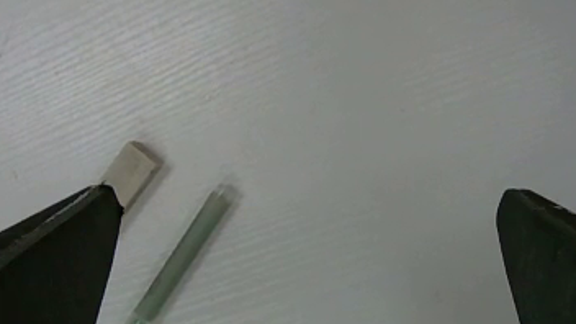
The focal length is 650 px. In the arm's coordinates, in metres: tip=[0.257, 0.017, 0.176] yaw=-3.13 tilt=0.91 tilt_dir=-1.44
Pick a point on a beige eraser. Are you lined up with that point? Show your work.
Beige eraser: at (131, 169)
Where the gripper would land if it went straight down: (364, 170)
Error right in the picture ~ -0.120 m
Error up in the picture ~ 0.000 m
Picture right, in the arm's axes = (cos(yaw), sin(yaw)) = (cos(-3.13), sin(-3.13)) = (-1.000, -0.012)
Picture up, in the arm's axes = (-sin(yaw), cos(yaw)) = (0.012, -1.000)
Move = error right * picture right + error up * picture up = -0.120 * (-1.000, -0.012) + 0.000 * (0.012, -1.000) = (0.120, 0.001) m
New position = tip + move = (0.257, 0.017) + (0.120, 0.001) = (0.377, 0.018) m
Length of the move = sqrt(0.120**2 + 0.001**2) = 0.120 m
Lined up (within 0.02 m)? 0.120 >= 0.02, so no
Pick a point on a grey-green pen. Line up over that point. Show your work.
Grey-green pen: at (166, 280)
Where the gripper would land if it went straight down: (364, 170)
Error right in the picture ~ -0.102 m
Error up in the picture ~ -0.057 m
Picture right, in the arm's axes = (cos(yaw), sin(yaw)) = (cos(-3.13), sin(-3.13)) = (-1.000, -0.012)
Picture up, in the arm's axes = (-sin(yaw), cos(yaw)) = (0.012, -1.000)
Move = error right * picture right + error up * picture up = -0.102 * (-1.000, -0.012) + (-0.057) * (0.012, -1.000) = (0.101, 0.058) m
New position = tip + move = (0.257, 0.017) + (0.101, 0.058) = (0.358, 0.075) m
Length of the move = sqrt(0.101**2 + 0.058**2) = 0.116 m
Lined up to begin with (within 0.02 m)? 0.116 >= 0.02, so no
